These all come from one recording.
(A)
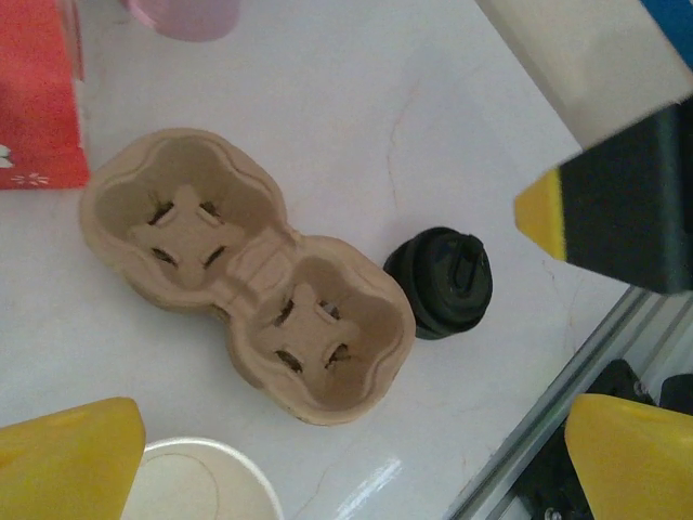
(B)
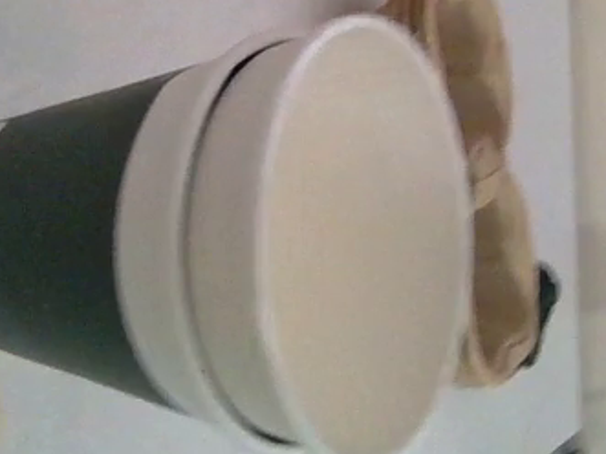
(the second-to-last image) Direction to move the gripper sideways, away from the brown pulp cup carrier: right.
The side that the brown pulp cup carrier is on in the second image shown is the right.
